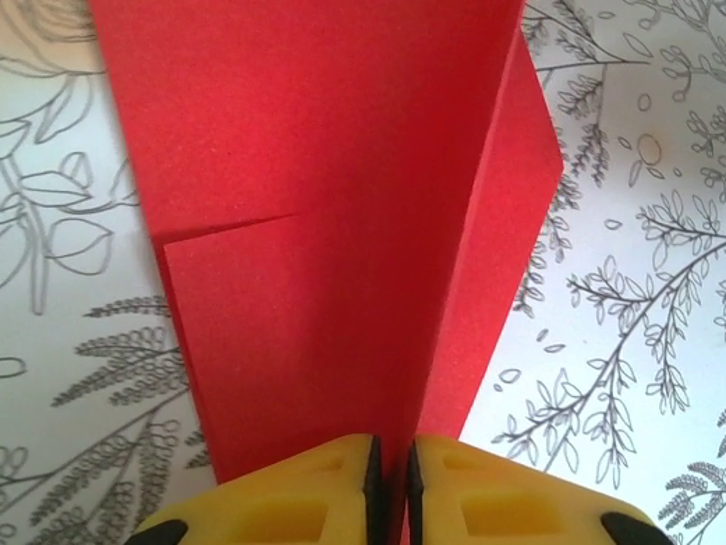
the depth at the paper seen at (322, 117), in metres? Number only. 0.105
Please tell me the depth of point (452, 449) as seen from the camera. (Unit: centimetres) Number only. 8.2
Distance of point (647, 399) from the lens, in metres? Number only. 0.131
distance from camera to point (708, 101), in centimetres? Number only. 15.8
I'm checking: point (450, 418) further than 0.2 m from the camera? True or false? False.
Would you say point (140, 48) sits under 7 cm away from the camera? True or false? False.
